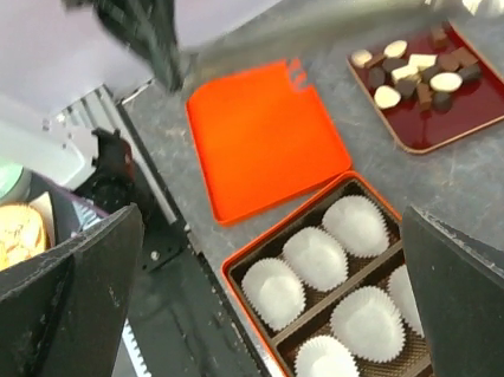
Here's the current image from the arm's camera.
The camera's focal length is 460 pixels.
**Question:** Before I pick it up, is the white paper cup at (315,254) wider than 20 centimeters? True or false?
**Answer:** False.

**Question:** Distance of the chocolate at (422,89) relative to the orange plastic tray at (270,147)? Round it.
**Answer:** 23 centimeters.

**Question:** Quick one: depth of the chocolate at (422,89)? Round it.
**Answer:** 64 centimeters.

**Question:** What is the distance between the camera and the small dark-red tray at (485,101)? Round it.
**Answer:** 62 centimeters.

